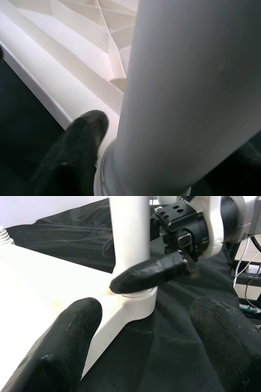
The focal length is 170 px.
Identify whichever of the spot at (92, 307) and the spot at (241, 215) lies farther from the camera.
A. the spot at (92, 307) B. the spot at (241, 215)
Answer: B.
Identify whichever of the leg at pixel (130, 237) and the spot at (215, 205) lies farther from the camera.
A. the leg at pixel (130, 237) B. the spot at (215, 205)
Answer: A.
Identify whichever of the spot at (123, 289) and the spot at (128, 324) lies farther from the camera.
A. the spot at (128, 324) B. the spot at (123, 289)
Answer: A.
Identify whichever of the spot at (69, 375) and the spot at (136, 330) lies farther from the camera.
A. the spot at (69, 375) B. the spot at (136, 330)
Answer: B.
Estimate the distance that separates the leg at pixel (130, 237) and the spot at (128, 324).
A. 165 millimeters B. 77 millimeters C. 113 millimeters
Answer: C.
